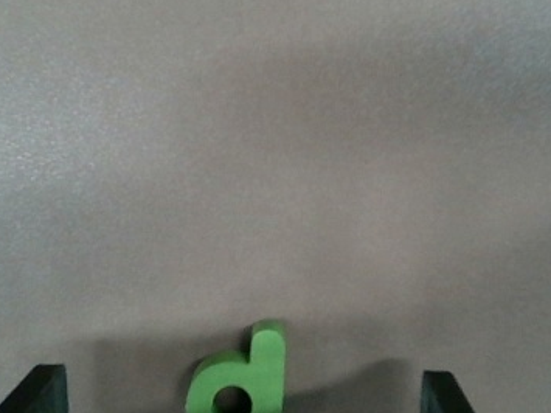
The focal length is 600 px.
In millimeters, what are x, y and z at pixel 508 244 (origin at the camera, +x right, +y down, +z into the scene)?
(60, 10, 154)

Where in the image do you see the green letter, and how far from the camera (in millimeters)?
(241, 390), 162 millimeters

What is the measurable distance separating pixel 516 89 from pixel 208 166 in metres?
0.080

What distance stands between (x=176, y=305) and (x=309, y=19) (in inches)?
3.17

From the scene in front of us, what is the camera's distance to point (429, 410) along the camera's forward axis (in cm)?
14.3

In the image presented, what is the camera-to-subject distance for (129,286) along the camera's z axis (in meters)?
0.158

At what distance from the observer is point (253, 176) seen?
6.02 inches

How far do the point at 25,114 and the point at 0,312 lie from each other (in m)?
0.053

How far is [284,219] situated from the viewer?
155 millimetres

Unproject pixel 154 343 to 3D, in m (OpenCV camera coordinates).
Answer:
(-0.032, 0.036, 0.160)

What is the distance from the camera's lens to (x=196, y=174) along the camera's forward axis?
0.153 metres

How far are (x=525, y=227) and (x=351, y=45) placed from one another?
2.53 inches

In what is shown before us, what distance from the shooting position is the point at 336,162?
0.152 meters

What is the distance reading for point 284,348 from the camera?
0.525ft

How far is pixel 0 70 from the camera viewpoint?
0.491 ft
